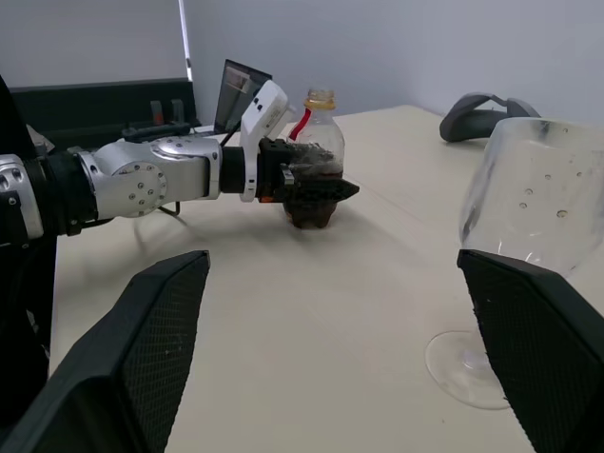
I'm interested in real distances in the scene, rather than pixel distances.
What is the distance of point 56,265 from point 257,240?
20.1 cm

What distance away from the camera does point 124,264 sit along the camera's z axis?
369mm

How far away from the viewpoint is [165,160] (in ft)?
1.083

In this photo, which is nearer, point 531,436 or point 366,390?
point 531,436

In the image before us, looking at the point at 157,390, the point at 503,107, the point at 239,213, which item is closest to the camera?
the point at 157,390

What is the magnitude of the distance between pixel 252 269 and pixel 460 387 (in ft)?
0.673

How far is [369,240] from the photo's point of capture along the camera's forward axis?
0.415 metres

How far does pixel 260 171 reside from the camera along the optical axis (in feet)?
1.236

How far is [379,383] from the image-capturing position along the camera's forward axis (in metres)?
0.263

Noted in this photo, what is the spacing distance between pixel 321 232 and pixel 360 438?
0.232m

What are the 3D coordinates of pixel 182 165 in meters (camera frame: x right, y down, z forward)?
(-0.110, -0.056, 0.339)

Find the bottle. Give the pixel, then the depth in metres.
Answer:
(317, 155), 0.383 metres

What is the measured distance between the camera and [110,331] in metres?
0.061

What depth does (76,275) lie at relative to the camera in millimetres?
351

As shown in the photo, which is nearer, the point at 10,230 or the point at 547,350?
the point at 547,350

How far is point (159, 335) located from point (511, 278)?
0.072 meters

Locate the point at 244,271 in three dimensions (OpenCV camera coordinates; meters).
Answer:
(-0.055, 0.045, 0.364)

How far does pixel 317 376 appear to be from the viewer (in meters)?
0.266
